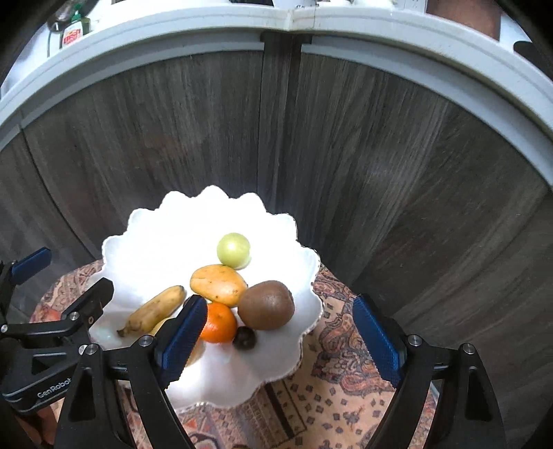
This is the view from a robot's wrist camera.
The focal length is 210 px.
estimated depth of the spot at pixel 416,303	232 millimeters
the spot at pixel 420,170 depth from viewpoint	173 millimeters
direct distance the spot at pixel 359,208–the spot at pixel 385,144	98 millimeters
depth at the spot at pixel 359,208	273 millimeters
the spot at pixel 385,144 compared to the spot at pixel 196,184, nearer	The spot at pixel 385,144
range to the spot at pixel 366,362	219 millimeters
